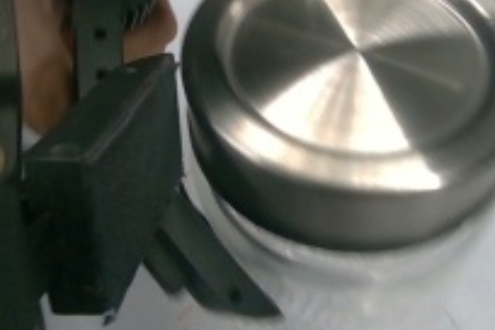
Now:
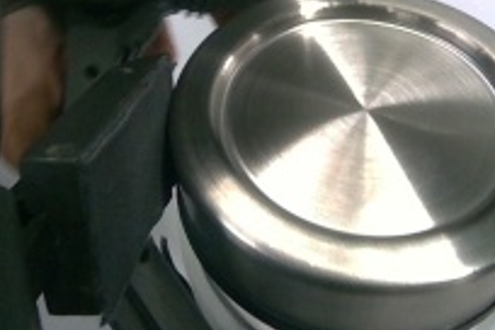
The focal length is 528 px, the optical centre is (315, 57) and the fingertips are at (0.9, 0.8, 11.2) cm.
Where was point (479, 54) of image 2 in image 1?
[461, 1]
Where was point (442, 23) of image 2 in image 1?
out of view
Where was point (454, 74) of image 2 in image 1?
[438, 18]
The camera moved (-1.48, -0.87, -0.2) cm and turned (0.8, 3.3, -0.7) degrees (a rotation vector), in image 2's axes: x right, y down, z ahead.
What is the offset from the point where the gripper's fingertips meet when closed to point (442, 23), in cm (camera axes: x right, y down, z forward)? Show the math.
In image 1: out of view, so can't triangulate
Depth by eye ≈ 11.2 cm
Right of the camera = (x - centre x) · depth / focal length = (442 - 315) · 11.2 / 528 = 2.7 cm
Down from the camera = (y - centre y) · depth / focal length = (23 - 57) · 11.2 / 528 = -0.7 cm
From the fingertips = (right, down, depth) - fingertips = (2.7, -0.7, 11.2) - (0.9, 0.8, 11.2) = (1.8, -1.5, 0.0) cm
Between the fingers? maybe
